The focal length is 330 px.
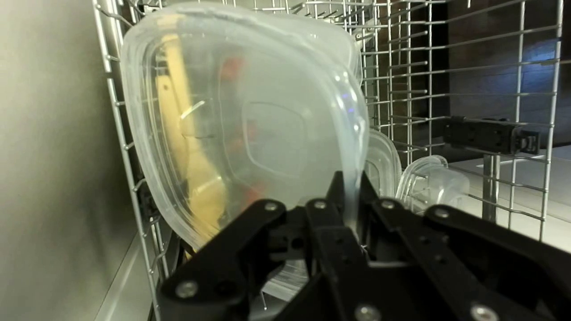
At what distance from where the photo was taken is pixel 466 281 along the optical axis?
79mm

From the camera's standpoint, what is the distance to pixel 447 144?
0.592m

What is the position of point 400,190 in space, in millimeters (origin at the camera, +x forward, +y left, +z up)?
(503, -173, -45)

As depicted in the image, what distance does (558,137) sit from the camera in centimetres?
130.9

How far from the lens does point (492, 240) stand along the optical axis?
0.105 m

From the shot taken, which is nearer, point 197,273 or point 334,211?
point 197,273

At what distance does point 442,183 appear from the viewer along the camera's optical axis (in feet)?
1.662

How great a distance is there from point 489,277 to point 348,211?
6.4cm

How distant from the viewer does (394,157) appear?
0.490 meters

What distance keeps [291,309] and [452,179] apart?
19.97 inches

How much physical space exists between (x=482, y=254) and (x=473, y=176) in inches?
20.14

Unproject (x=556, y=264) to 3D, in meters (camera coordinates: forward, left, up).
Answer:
(0.094, -0.077, -0.030)

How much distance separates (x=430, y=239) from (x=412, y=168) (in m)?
0.438

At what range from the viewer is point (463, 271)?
0.085 m

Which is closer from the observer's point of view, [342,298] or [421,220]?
[342,298]

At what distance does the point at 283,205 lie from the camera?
0.124 metres
